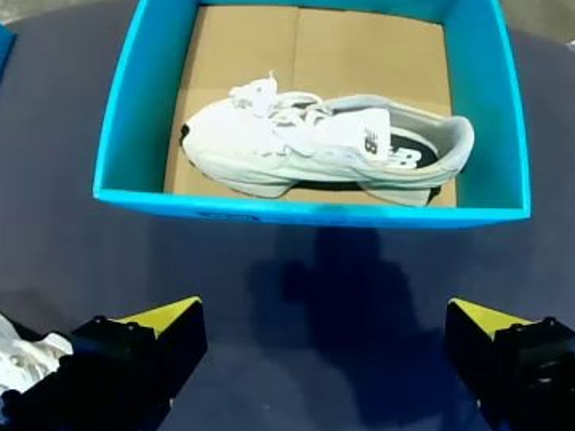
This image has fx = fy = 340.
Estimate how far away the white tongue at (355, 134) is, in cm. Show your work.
Actual size ~ 6.8 cm
Opposite edges: (313, 134), (390, 134)
Size in the image = 390 - 313 = 77 px
Distance from the camera = focal length * actual size / size in the image = 340 * 6.8 / 77 = 30.0 cm
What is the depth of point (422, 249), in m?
0.39
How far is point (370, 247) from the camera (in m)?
0.38
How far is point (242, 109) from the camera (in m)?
0.31
